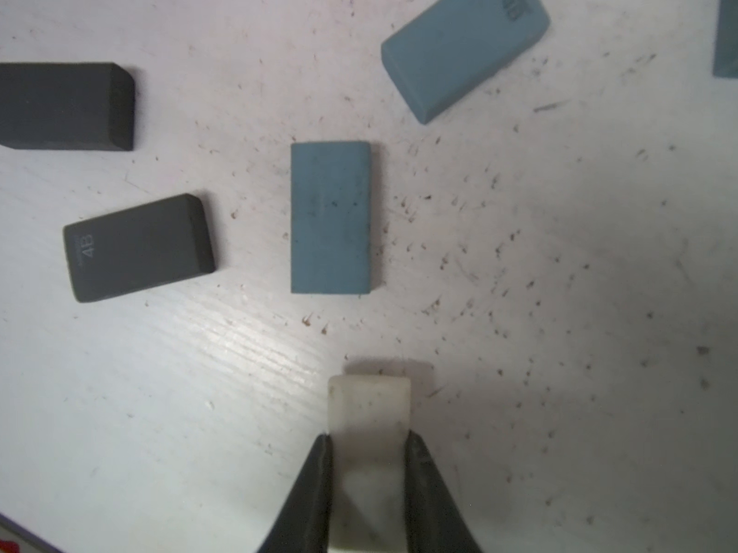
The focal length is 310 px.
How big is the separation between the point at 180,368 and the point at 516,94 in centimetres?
14.3

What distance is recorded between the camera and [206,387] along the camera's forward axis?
10.8cm

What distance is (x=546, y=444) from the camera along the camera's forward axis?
4.03 inches

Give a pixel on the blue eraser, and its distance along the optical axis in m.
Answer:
(330,215), 0.095 m

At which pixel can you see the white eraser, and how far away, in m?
(370, 401), 0.093 m

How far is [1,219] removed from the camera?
11.2cm

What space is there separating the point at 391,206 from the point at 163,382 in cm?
9.9

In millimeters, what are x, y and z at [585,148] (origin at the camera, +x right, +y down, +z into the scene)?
(69, -38, 100)

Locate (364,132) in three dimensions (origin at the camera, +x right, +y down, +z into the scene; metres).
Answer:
(-0.001, -0.045, 0.104)

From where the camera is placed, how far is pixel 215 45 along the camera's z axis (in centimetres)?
10.6

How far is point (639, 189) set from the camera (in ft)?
0.326

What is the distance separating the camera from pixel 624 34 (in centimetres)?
9.9

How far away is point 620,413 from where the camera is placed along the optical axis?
0.101 metres

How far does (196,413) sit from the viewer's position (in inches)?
4.28

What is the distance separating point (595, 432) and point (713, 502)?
41 mm

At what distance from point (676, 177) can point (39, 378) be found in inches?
8.93
